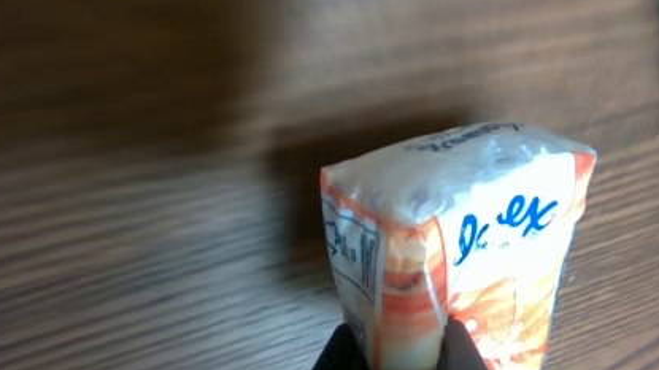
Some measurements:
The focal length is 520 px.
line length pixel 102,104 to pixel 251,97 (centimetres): 3
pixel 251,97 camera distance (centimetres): 11
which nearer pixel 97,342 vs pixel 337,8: pixel 337,8
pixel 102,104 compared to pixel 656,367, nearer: pixel 102,104
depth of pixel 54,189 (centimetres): 11
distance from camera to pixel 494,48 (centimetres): 12
